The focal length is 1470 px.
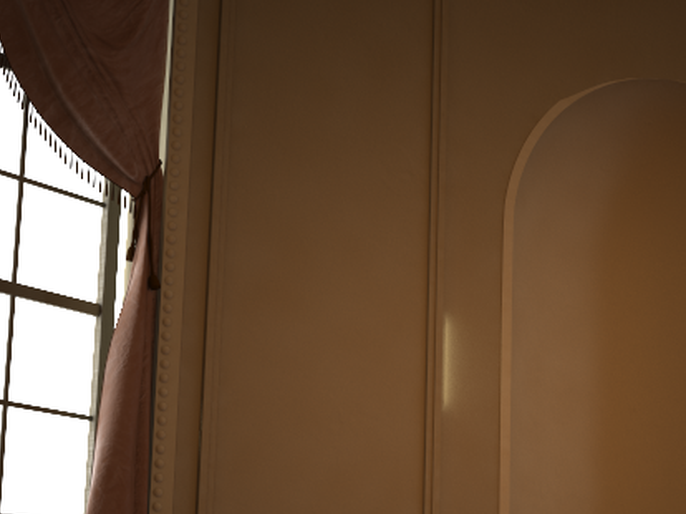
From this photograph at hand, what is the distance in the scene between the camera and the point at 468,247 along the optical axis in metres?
4.40

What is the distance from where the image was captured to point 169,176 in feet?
13.7

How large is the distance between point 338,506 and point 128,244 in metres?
0.98

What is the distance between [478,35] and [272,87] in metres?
0.69

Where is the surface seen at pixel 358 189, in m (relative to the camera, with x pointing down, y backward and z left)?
(-0.19, -4.37, -0.05)

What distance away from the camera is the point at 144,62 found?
13.9 feet

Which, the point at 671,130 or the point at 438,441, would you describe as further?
the point at 671,130

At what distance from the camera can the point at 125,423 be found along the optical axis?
3.84 m

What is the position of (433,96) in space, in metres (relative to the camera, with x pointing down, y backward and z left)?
(-0.48, -4.49, -0.27)

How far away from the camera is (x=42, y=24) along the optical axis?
13.3 feet

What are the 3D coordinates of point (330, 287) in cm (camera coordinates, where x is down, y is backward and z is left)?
(9, -426, 3)

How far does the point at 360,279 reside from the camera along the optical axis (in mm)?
4300

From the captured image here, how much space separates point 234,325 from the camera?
13.6ft

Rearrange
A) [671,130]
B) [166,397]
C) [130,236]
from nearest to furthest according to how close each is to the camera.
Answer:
[166,397] < [130,236] < [671,130]

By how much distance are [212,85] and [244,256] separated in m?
0.50

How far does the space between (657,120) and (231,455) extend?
71.6 inches

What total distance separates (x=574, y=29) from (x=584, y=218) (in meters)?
0.63

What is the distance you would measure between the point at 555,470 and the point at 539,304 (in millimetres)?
539

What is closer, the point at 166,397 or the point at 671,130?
the point at 166,397

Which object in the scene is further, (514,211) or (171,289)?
(514,211)

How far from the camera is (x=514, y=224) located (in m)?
4.62

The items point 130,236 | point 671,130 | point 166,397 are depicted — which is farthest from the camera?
point 671,130

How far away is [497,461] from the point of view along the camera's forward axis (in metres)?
4.24
